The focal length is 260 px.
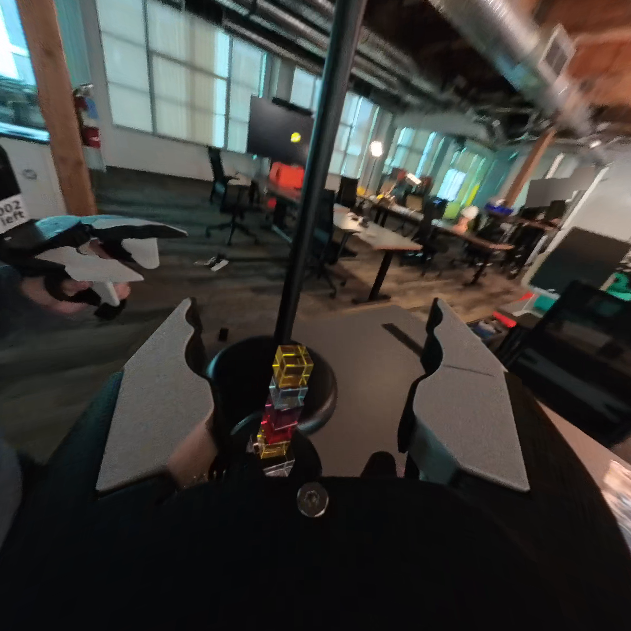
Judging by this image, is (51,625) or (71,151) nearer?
(51,625)

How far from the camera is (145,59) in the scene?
4984 millimetres

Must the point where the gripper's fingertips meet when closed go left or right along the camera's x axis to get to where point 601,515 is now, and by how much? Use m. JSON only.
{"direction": "right", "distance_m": 0.056}

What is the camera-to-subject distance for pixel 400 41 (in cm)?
446.4

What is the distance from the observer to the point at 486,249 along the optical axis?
454.6 cm

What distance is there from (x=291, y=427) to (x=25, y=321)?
34.3 centimetres

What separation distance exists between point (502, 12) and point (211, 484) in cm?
413.8

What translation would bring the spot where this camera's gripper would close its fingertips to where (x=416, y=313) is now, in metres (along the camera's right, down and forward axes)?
(1.123, -0.010, 2.777)

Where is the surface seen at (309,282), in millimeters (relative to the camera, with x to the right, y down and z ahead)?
(-72, -375, 2977)

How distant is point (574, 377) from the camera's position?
116.0 centimetres

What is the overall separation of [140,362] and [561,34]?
4.945 m

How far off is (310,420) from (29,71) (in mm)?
7300

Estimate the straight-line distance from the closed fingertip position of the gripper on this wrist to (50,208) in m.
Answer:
3.863

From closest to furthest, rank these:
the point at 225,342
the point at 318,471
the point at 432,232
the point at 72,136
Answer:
the point at 318,471 → the point at 225,342 → the point at 72,136 → the point at 432,232

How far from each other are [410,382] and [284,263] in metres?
2.888

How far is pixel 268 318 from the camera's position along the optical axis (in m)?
2.183

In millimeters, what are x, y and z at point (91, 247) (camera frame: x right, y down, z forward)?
(-252, -76, 298)

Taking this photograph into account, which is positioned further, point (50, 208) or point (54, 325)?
point (50, 208)

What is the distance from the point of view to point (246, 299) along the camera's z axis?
7.745ft

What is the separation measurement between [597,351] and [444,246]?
342.9 cm

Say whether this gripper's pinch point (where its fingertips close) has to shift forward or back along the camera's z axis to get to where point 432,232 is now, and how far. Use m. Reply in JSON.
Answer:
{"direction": "forward", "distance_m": 4.209}

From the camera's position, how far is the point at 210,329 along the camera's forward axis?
1.904 meters

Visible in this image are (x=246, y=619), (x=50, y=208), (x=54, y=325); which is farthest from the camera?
(x=50, y=208)

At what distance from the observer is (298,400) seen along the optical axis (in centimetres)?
22.6

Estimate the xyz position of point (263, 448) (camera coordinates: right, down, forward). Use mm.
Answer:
(-49, 126, 250)

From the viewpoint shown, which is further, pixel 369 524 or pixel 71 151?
pixel 71 151

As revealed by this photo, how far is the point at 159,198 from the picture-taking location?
445.0 centimetres
